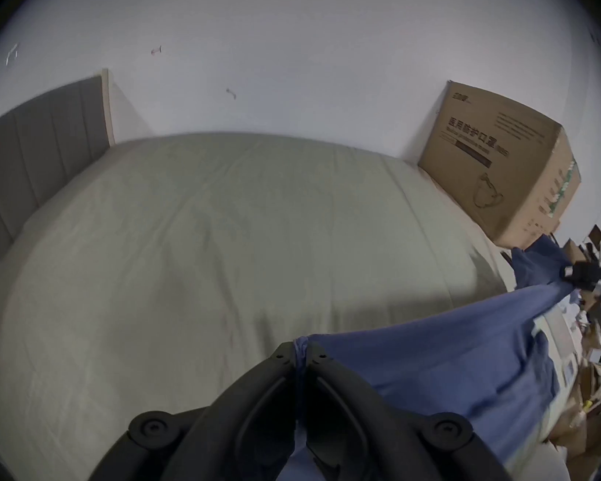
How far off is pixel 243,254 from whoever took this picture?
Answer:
around 11.3 in
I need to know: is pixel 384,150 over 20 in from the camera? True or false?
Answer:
true
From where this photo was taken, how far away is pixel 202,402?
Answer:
around 5.6 in
